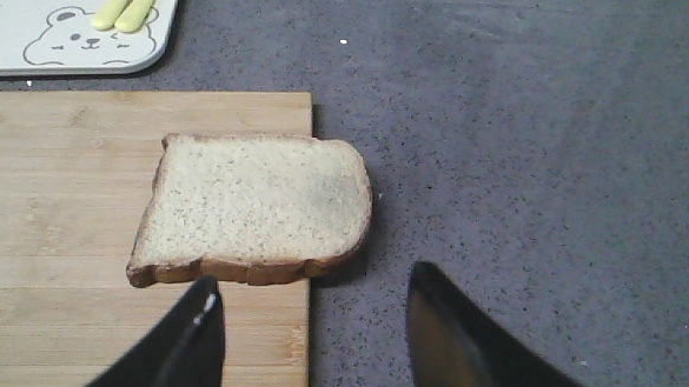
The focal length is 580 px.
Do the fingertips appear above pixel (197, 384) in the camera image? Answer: yes
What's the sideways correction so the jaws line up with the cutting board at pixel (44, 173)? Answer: 18.4 centimetres to the left
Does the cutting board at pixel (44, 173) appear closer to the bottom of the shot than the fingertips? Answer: no
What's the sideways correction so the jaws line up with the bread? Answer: 3.5 centimetres to the left
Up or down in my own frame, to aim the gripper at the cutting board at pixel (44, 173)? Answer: down
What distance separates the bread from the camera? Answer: 35.2 centimetres
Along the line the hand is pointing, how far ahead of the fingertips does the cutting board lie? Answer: 26.7 centimetres
